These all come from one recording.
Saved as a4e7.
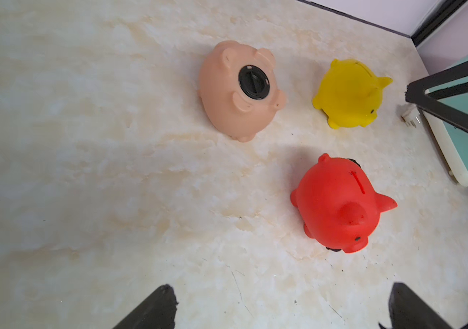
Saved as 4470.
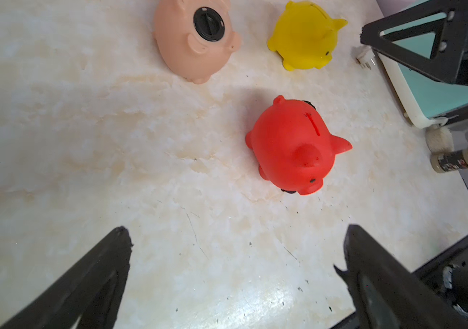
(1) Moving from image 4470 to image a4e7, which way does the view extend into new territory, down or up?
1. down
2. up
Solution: 2
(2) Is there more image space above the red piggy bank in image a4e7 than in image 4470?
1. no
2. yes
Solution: 2
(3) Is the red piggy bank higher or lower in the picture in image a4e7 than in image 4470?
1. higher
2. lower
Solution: 2
